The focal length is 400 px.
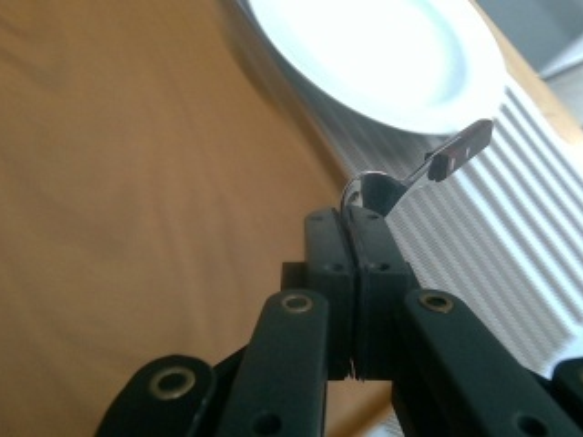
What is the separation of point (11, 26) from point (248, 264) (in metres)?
0.180

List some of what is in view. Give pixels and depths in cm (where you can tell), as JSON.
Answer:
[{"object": "spoon", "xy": [430, 164]}, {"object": "plate", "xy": [376, 55], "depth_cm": 29.2}]

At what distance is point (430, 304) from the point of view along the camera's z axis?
7.1 centimetres

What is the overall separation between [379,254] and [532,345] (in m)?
0.213

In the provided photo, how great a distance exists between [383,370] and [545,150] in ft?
1.116

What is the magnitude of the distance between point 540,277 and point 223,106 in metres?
0.240

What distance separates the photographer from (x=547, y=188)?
31.3 centimetres

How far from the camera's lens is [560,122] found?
0.366m

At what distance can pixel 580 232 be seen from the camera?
0.304 metres

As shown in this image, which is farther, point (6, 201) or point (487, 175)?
point (487, 175)

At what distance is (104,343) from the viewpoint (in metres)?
0.165

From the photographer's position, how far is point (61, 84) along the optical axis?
0.687 feet

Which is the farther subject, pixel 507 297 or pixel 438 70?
pixel 438 70

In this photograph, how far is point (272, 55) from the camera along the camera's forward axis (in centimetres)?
26.5

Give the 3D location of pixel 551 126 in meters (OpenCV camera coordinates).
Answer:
(0.241, -0.085, 0.356)

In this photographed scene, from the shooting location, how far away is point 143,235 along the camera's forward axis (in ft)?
0.620

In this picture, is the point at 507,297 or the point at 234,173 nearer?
the point at 234,173

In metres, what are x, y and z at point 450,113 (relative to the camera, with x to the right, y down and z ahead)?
(0.111, -0.073, 0.270)
